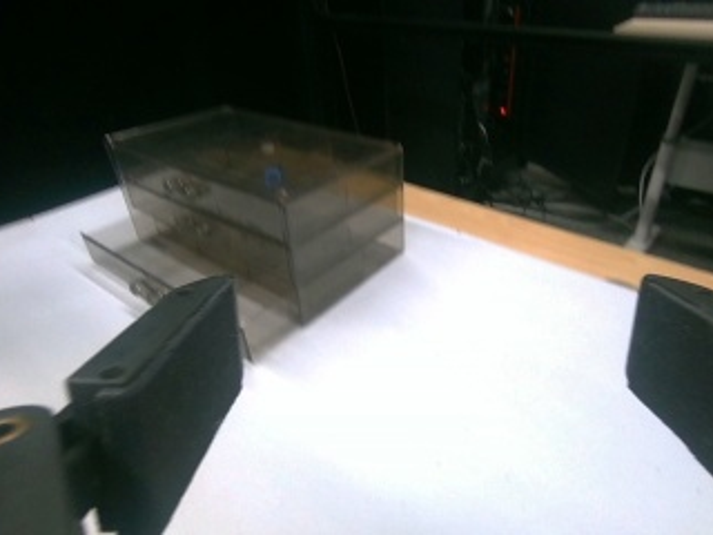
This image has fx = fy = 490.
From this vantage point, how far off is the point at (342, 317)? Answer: That's 38.1 cm.
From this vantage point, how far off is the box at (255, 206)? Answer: That's 34.5 cm.
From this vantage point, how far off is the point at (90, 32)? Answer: That's 100.0 cm.
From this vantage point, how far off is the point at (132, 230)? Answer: That's 48.3 cm.
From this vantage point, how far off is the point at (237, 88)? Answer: That's 134.8 cm.
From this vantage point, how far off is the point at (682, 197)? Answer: That's 187.4 cm.
